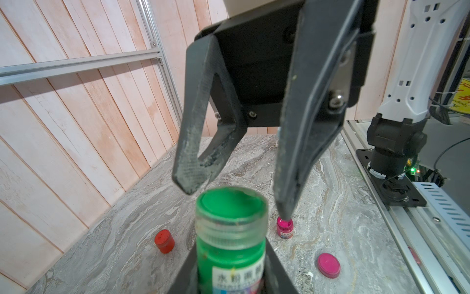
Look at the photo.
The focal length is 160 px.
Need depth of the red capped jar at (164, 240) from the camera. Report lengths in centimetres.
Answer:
33.9 cm
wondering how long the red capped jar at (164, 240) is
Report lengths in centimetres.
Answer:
4.6 cm
